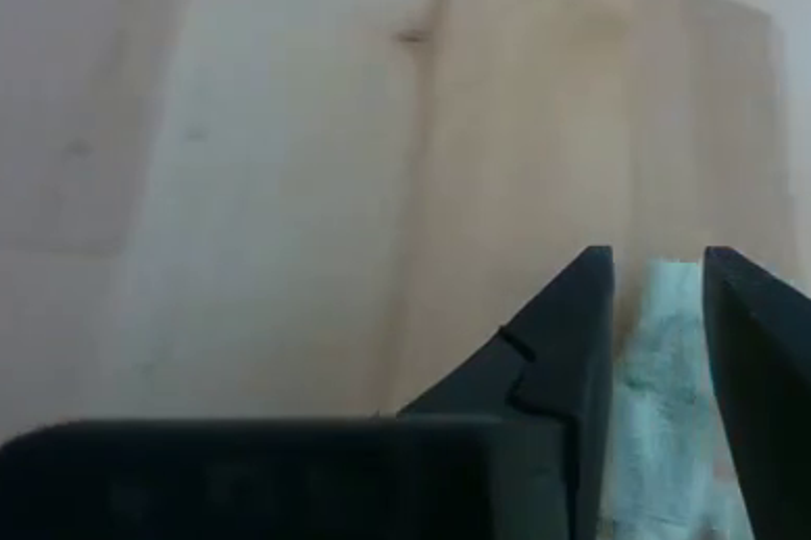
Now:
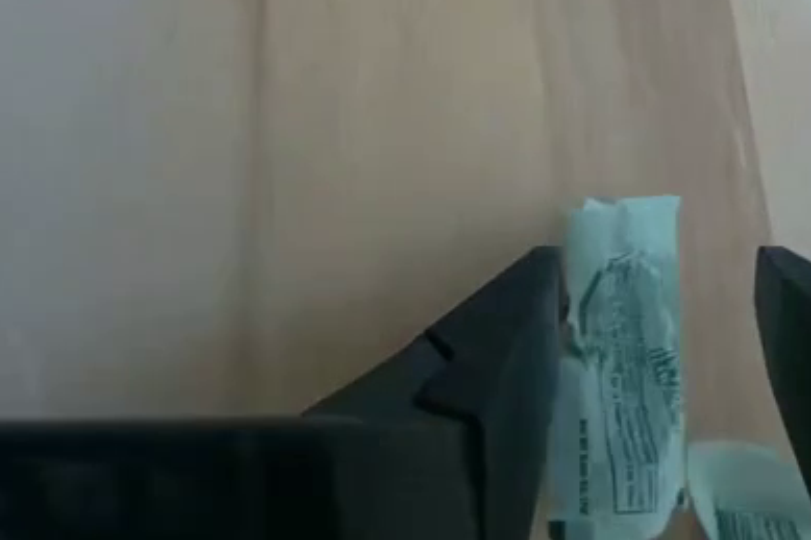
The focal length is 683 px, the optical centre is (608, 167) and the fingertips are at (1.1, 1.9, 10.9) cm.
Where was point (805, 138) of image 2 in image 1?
out of view
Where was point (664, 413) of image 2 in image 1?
[694, 445]
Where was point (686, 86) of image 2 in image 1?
[745, 186]
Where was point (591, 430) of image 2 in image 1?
[640, 450]
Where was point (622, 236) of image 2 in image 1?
[682, 289]
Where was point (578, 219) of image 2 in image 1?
[653, 269]
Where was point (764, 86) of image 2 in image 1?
[807, 194]
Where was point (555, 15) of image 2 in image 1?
[648, 115]
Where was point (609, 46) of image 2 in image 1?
[687, 145]
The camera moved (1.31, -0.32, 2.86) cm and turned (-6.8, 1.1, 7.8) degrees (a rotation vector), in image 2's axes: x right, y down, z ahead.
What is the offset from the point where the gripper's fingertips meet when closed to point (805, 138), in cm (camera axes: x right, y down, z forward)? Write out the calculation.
In image 1: out of view, so can't triangulate
Estimated depth ≈ 14.1 cm
Right of the camera = (x - centre x) × depth / focal length = (805 - 608) × 14.1 / 683 = 4.1 cm
Down from the camera = (y - centre y) × depth / focal length = (138 - 167) × 14.1 / 683 = -0.6 cm
From the fingertips = (right, down, depth) - fingertips = (4.1, -0.6, 14.1) - (1.1, 1.9, 10.9) = (3.0, -2.5, 3.2) cm
Between the fingers? no
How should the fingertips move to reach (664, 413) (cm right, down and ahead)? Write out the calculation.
In image 1: (694, 445)
Lens distortion: small
Without the rotation = (694, 445) rotated by (6.8, -1.1, -7.8) degrees = (708, 342)
Disparity in y = 342 - 413 = -71 px
Pixels from centre = 342 - 167 = 175 px
Depth = (focal length × move down - pixels from centre × move ahead) / disparity = (683 × (-0.32) - 175 × 2.86) / (-71) = (-218.56 - 500.5) / (-71) = -719.06 / (-71) = 10.1 cm
Right of the camera = (x - centre x) × depth / focal length = (664 - 608) × 10.1 / 683 = 0.8 cm
Down from the camera = (y - centre y) × depth / focal length = (413 - 167) × 10.1 / 683 = 3.6 cm
From the fingertips = (right, down, depth) - fingertips = (0.8, 3.6, 10.1) - (1.1, 1.9, 10.9) = (-0.3, 1.7, -0.8) cm
Between the fingers? maybe
